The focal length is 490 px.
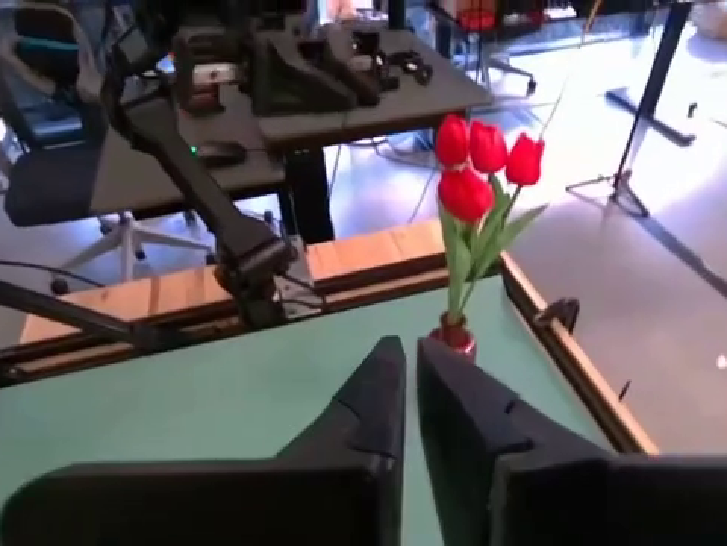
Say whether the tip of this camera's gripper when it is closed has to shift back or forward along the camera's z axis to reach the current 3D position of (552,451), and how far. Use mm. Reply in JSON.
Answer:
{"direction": "back", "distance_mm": 49}

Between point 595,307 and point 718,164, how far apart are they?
147.0cm

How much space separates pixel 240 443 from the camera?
1.920 feet

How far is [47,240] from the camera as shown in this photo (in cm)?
240.1

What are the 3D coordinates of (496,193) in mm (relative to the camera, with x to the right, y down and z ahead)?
(121, -72, 446)

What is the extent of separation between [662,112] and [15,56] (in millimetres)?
3432

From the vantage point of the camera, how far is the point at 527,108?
3293 mm

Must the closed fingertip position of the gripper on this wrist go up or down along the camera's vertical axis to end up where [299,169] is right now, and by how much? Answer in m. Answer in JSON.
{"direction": "up", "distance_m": 0.224}

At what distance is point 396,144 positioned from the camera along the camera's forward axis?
9.823ft

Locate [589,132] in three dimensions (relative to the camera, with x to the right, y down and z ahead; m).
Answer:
(1.402, -0.867, 3.006)

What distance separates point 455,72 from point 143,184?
0.69 m

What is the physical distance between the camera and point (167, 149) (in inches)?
25.30

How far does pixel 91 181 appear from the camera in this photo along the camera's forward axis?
1.71m

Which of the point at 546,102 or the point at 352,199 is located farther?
the point at 546,102

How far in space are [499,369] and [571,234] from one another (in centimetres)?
181.3

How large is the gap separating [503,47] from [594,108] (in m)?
0.83

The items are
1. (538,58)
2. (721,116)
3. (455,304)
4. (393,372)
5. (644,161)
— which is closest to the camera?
(393,372)

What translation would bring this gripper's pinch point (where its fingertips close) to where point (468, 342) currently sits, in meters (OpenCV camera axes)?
(0.109, 0.061, 0.457)

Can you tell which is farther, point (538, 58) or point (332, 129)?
point (538, 58)

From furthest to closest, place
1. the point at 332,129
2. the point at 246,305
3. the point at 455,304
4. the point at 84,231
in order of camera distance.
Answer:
1. the point at 84,231
2. the point at 332,129
3. the point at 246,305
4. the point at 455,304

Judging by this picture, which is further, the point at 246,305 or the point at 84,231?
the point at 84,231

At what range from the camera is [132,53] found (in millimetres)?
550

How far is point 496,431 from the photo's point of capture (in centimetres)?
6.5

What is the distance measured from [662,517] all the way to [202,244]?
224.0 cm

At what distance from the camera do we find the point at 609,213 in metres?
2.37

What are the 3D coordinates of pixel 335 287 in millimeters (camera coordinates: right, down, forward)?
(-44, 23, 773)

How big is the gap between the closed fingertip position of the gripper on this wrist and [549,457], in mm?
52
